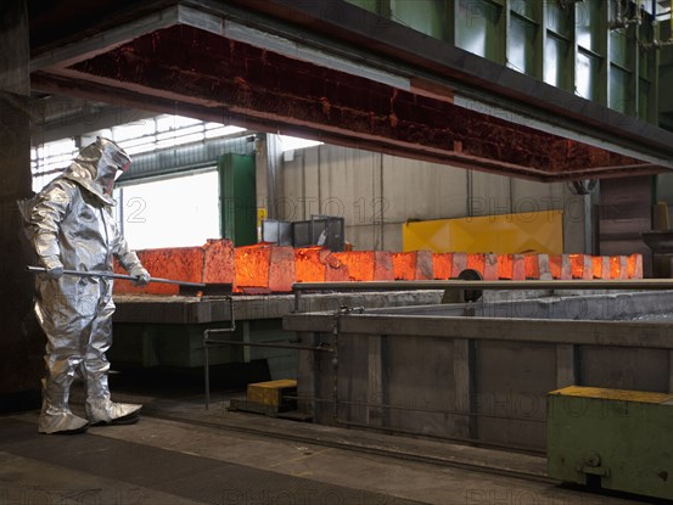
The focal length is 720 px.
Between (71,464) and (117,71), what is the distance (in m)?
4.70

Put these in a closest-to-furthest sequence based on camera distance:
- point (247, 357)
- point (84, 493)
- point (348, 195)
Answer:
point (84, 493) → point (247, 357) → point (348, 195)

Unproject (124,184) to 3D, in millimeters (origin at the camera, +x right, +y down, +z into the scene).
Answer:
(-8445, -2718, 28597)

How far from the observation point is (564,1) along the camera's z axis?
32.6 ft

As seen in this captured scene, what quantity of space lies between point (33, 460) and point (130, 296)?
4088 mm

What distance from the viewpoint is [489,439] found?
458 cm

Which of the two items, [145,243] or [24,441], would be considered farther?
[145,243]

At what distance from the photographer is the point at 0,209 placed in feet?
19.2

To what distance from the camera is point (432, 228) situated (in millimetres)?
20464

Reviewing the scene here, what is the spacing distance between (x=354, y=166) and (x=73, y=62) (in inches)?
653

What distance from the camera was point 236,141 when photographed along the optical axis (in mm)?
24277

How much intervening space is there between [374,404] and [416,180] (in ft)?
55.8

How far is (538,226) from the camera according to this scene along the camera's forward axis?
1824 cm

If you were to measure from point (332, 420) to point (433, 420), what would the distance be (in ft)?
2.88

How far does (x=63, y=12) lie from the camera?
6284mm

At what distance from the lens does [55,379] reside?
5.08 meters

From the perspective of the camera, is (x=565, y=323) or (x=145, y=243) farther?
(x=145, y=243)

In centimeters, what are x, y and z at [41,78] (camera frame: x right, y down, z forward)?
(-302, -178, 735)

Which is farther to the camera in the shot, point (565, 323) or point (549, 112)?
point (549, 112)

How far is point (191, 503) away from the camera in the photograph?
11.3 feet

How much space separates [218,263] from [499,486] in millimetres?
4657

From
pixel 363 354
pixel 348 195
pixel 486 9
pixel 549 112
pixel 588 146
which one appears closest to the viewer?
pixel 363 354

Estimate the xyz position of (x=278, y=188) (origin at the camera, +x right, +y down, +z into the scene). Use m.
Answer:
(-2.02, -2.23, 24.77)
